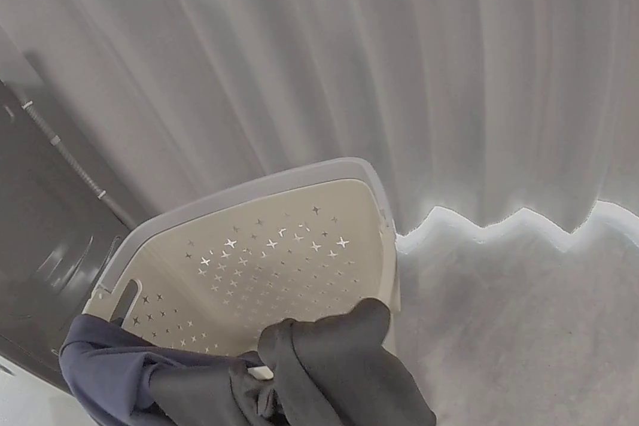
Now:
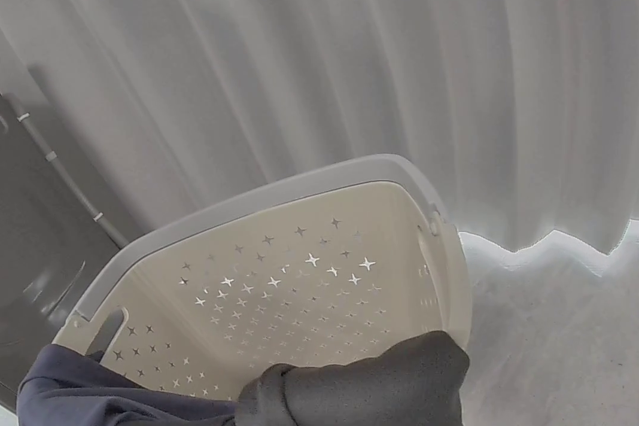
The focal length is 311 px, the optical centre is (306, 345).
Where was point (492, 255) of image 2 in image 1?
[463, 229]
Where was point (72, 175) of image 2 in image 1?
[75, 157]
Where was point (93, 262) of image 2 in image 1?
[99, 237]
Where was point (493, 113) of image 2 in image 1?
[465, 103]
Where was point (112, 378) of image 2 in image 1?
[132, 339]
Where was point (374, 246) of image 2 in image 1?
[347, 228]
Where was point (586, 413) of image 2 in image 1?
[533, 372]
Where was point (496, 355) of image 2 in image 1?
[458, 318]
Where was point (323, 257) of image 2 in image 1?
[307, 236]
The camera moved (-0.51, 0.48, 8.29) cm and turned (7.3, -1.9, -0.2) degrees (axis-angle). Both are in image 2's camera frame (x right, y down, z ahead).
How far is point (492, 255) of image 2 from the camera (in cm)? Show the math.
In image 1: (463, 229)
Lens distortion: too large to triangulate
Estimated depth ≈ 60.4 cm
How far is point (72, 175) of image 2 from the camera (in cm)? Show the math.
In image 1: (75, 157)
Lens distortion: too large to triangulate
Estimated depth ≈ 46.8 cm
